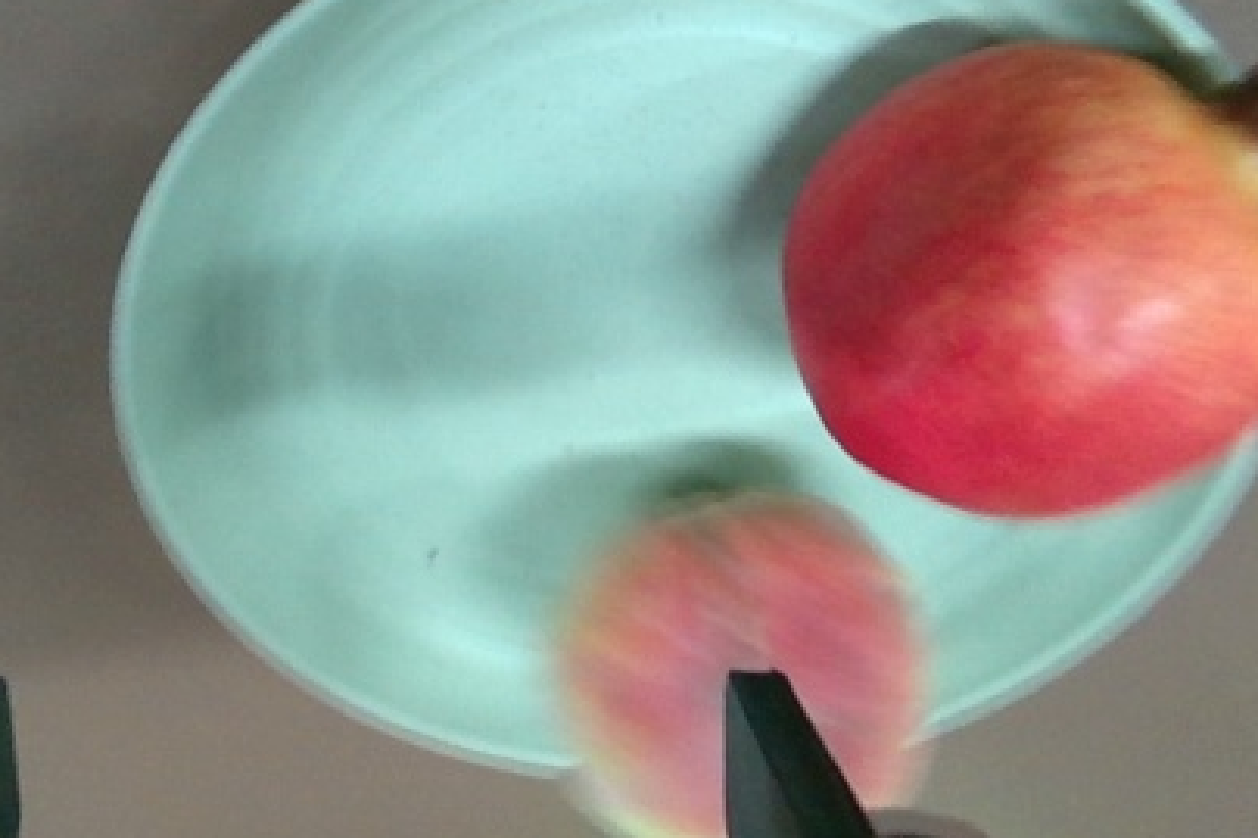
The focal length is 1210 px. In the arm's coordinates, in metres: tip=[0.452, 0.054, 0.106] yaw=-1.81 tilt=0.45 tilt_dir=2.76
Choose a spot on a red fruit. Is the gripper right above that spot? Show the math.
Red fruit: at (1050, 275)
Spot straight below the gripper: (425, 281)
Gap right in the picture ~ 0.088 m
Gap up in the picture ~ 0.053 m
Picture right, in the arm's axes = (cos(yaw), sin(yaw)) = (cos(-1.81), sin(-1.81)) = (-0.237, -0.972)
Picture up, in the arm's axes = (-sin(yaw), cos(yaw)) = (0.972, -0.237)
Move = gap right * picture right + gap up * picture up = 0.088 * (-0.237, -0.972) + 0.053 * (0.972, -0.237) = (0.031, -0.098) m
New position = tip + move = (0.452, 0.054) + (0.031, -0.098) = (0.483, -0.044) m
Distance to move = sqrt(0.031**2 + (-0.098)**2) = 0.103 m
Lined up (within 0.02 m)? 0.103 >= 0.02, so no
